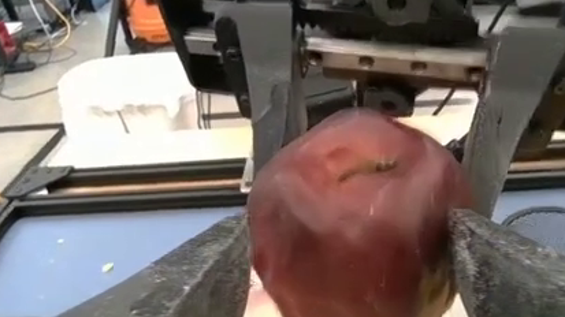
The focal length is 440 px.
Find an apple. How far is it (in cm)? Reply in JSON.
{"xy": [357, 190], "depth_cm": 10.5}
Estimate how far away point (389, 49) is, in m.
0.161
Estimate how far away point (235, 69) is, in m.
0.160
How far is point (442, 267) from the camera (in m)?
0.109
